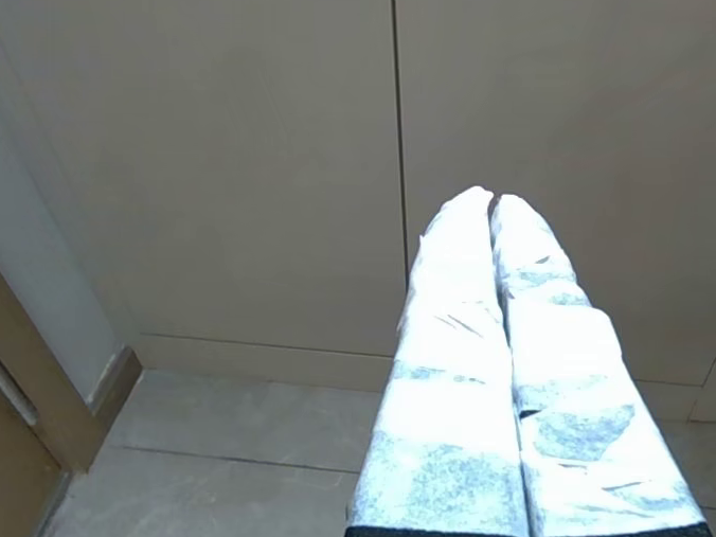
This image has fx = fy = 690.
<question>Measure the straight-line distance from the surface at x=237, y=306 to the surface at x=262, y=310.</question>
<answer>41 mm</answer>
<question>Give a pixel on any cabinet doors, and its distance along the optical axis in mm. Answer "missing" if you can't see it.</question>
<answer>x=386, y=77, 772 mm</answer>
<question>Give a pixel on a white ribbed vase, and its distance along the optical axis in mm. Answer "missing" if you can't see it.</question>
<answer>missing</answer>
